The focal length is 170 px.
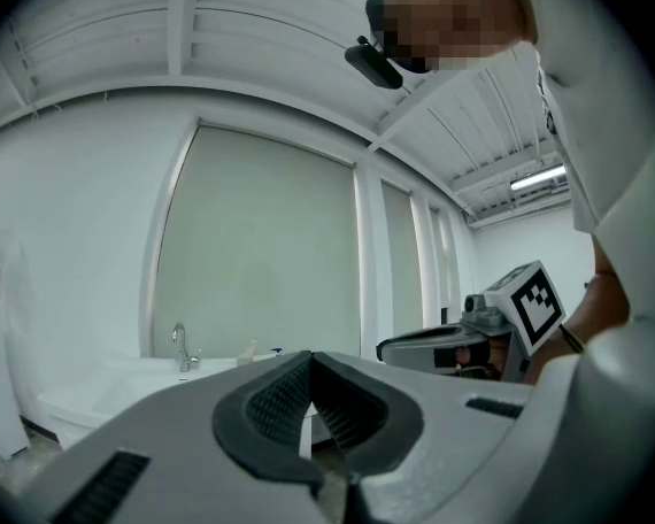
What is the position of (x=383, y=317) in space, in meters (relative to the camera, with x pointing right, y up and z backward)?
(0.495, -0.485, -1.447)

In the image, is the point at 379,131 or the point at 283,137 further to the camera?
the point at 379,131

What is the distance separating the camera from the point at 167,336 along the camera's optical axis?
29.02 inches

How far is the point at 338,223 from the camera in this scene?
5.302ft

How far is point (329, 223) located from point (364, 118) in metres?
1.28

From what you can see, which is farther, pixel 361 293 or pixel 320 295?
pixel 361 293

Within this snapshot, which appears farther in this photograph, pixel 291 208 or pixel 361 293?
pixel 361 293

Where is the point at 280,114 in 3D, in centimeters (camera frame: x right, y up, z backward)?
(-39.9, 137.9, -129.4)

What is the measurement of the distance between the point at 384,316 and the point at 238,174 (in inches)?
67.48

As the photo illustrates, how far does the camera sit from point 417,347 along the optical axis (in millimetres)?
141

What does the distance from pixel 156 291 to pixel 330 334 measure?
1.29 meters

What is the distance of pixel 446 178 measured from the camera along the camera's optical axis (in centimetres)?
253.7

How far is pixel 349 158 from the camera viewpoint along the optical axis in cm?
178.8

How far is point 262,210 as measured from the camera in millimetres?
1245

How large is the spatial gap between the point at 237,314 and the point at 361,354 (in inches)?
45.02

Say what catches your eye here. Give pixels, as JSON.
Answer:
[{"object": "sink", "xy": [129, 377]}]

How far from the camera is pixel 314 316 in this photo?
1.30 metres

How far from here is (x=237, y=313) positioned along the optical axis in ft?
3.32
